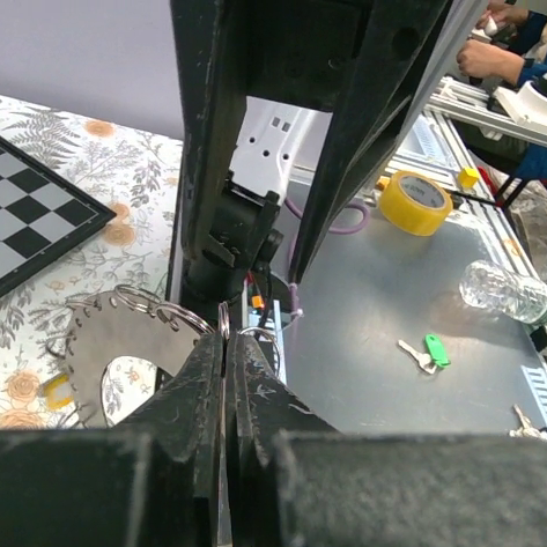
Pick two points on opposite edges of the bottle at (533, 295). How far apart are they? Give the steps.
Real span ≈ 6.0 cm
Edges: (525, 321), (539, 279)
Span in the image = √((539 - 525)² + (321 - 279)²) = 44 px
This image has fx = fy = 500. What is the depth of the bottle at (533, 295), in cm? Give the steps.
Depth = focal length × real span / span in the image = 500 × 6.0 / 44 = 68.2 cm
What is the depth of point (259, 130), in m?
0.45
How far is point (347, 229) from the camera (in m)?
0.73
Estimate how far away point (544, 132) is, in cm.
118.8
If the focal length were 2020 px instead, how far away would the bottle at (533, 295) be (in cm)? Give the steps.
Depth = focal length × real span / span in the image = 2020 × 6.0 / 44 = 275.5 cm
